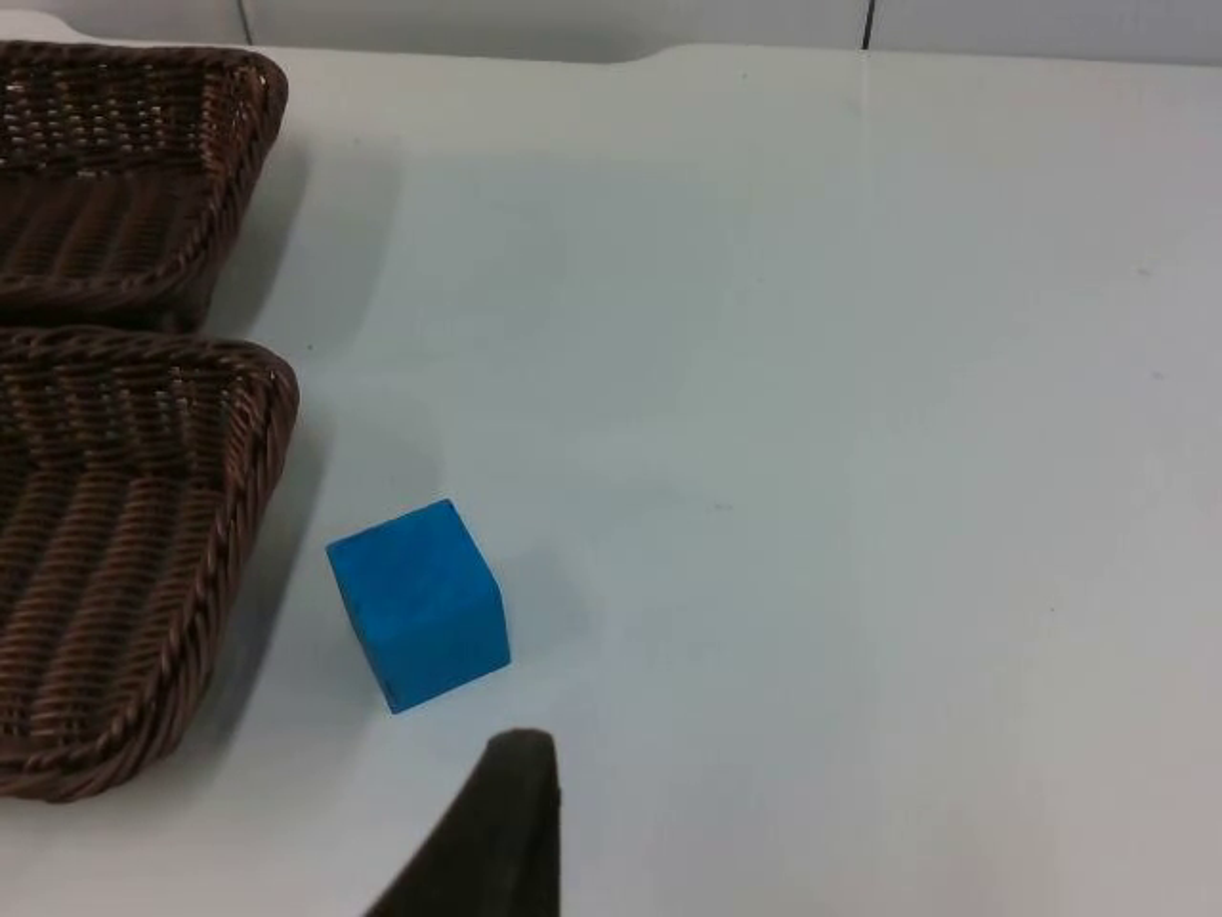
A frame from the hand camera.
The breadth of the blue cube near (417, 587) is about 51 millimetres.
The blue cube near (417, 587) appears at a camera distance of 411 millimetres.
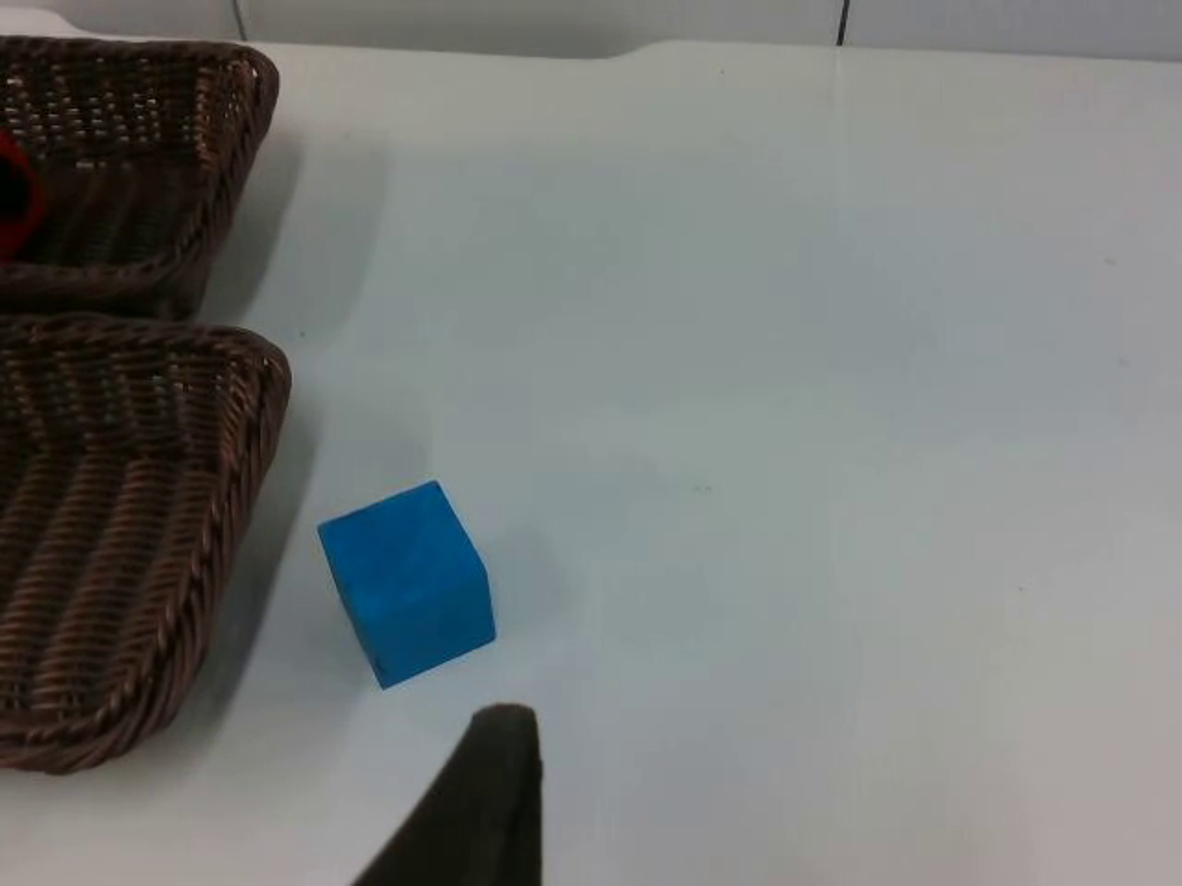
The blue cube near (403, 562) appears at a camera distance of 412 millimetres.
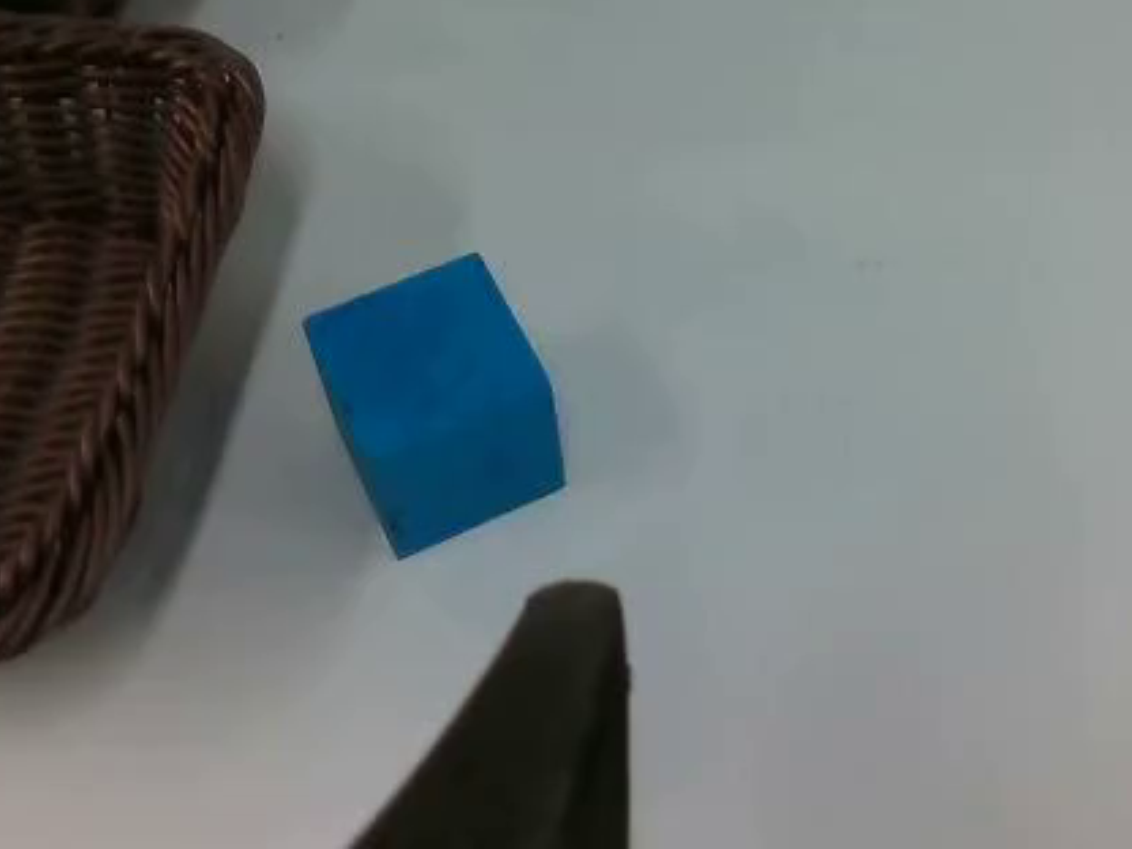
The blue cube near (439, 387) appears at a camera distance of 409 millimetres.
